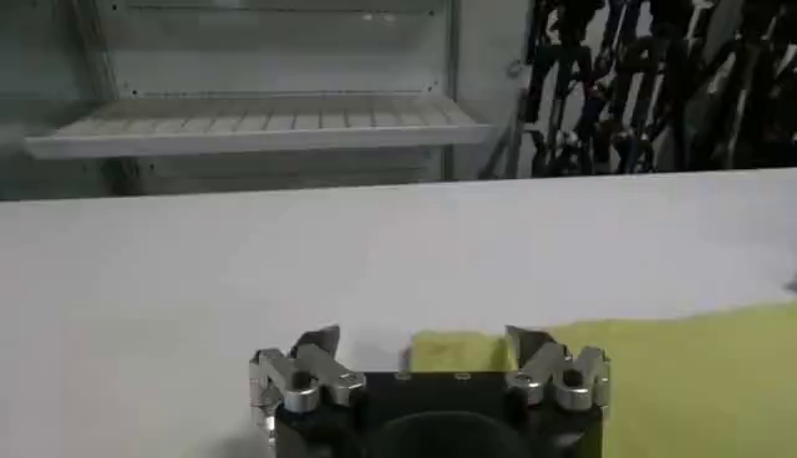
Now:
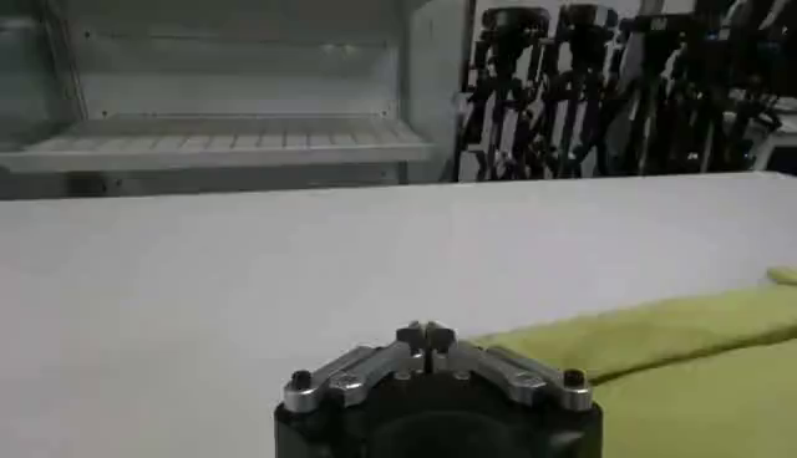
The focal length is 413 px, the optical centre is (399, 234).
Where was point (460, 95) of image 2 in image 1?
[522, 67]
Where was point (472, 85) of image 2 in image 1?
[535, 53]
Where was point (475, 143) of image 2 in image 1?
[531, 122]
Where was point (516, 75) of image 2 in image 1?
[585, 42]
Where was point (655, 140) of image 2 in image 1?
[749, 116]
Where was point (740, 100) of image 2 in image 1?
out of view
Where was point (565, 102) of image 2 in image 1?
[640, 74]
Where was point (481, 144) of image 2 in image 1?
[538, 124]
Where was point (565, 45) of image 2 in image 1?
[646, 5]
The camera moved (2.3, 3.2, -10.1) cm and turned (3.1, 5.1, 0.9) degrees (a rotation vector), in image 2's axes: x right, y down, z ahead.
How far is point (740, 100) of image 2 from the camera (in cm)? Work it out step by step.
In image 1: out of view, so can't triangulate
Depth by eye ≈ 129.7 cm
